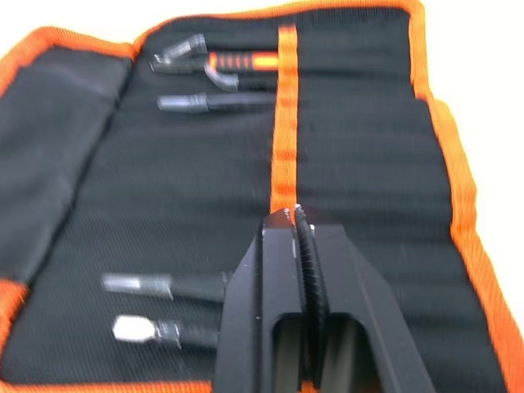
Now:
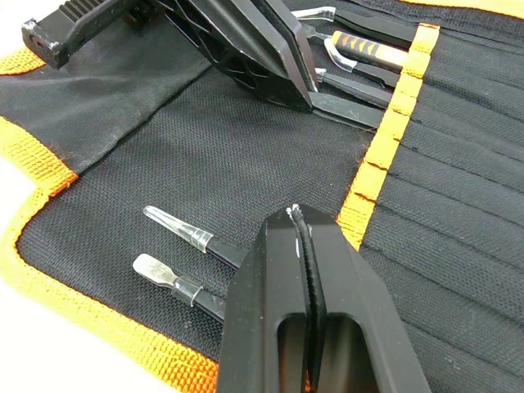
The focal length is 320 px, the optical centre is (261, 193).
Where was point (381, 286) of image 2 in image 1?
on the gripper
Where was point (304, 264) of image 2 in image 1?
on the gripper
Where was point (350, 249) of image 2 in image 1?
on the gripper
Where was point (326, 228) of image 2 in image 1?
on the gripper
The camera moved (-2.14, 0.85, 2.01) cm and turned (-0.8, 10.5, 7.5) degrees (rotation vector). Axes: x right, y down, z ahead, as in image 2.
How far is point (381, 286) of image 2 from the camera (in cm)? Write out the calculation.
Match in image 1: it moves with the camera, so can't triangulate
Depth ≈ 6.6 cm
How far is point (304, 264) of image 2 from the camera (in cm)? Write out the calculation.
Match in image 1: it moves with the camera, so can't triangulate
Depth ≈ 6.9 cm
